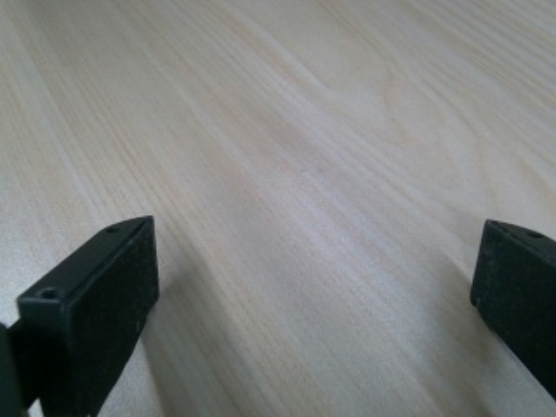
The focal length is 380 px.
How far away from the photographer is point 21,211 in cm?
11.3

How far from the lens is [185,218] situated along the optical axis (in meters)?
0.112

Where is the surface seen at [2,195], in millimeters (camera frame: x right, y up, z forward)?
(-85, 4, 116)

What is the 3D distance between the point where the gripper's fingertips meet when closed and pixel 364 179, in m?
0.025

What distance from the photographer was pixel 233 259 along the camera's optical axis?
10.6 centimetres

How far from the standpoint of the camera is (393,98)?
135 mm

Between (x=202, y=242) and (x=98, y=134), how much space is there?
0.181 ft

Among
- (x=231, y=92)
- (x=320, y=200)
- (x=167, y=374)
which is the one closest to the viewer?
(x=167, y=374)

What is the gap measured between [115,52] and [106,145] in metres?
0.045

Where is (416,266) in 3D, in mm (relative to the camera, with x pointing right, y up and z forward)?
(38, -16, 105)

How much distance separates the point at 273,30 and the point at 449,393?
138 mm

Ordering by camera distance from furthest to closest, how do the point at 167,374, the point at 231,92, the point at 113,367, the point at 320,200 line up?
the point at 231,92
the point at 320,200
the point at 167,374
the point at 113,367

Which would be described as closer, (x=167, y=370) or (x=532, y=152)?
(x=167, y=370)

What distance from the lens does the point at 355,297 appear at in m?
0.101

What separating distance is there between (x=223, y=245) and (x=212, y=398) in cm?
3.9

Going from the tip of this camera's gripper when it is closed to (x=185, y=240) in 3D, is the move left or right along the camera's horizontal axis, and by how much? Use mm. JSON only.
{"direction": "left", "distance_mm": 35}

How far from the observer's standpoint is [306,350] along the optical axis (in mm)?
95

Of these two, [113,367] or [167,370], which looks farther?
[167,370]

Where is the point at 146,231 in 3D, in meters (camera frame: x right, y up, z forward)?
(-0.029, -0.005, 0.082)

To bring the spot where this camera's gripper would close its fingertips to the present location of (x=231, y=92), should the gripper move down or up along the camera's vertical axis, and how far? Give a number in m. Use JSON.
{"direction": "up", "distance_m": 0.048}

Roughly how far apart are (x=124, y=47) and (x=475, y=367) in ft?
0.521

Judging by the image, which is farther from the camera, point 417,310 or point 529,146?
point 529,146

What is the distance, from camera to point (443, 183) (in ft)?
0.386

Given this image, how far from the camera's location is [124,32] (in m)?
0.151

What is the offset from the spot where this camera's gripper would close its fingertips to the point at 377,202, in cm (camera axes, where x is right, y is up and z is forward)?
(2.2, 0.8, 0.2)

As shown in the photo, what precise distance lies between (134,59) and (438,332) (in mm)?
139

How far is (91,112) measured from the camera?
0.432ft
